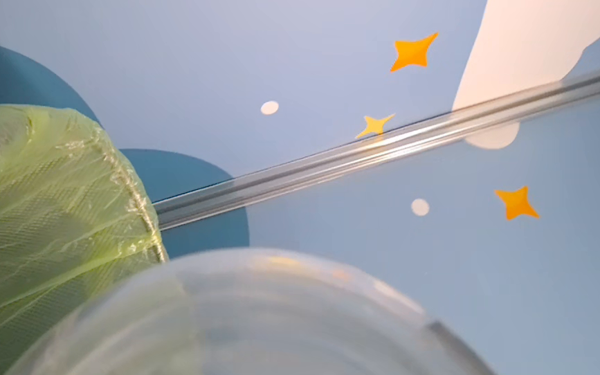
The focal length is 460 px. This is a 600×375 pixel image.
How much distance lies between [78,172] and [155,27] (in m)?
0.20

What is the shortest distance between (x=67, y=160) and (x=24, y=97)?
9.81 inches

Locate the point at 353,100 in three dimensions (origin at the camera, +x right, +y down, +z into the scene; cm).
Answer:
(6.8, -11.1, 63.8)

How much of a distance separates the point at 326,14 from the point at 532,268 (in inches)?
16.62

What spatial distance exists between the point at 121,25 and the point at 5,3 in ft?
0.33

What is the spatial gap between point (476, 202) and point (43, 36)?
59.3cm

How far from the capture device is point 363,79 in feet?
1.99

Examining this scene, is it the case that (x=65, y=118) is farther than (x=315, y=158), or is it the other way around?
(x=315, y=158)

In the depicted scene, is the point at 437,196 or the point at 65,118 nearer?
the point at 65,118

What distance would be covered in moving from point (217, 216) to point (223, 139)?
0.13m

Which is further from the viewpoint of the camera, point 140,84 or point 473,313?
point 473,313

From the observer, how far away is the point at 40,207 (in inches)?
11.77

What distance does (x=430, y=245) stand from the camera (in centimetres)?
68.1

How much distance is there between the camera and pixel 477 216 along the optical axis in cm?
69.4

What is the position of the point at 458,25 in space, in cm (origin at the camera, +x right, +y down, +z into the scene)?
(18.7, -18.4, 57.3)

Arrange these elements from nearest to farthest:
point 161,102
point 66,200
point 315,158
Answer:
point 66,200 < point 161,102 < point 315,158

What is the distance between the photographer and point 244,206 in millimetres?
713

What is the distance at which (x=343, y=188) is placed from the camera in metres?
0.72

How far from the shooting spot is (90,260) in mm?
338

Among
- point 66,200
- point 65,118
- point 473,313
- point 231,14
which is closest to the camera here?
point 65,118

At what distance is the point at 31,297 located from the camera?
339 mm

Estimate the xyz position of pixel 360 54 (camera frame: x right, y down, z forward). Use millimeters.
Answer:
(70, -151, 564)

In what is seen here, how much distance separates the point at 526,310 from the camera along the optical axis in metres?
0.65
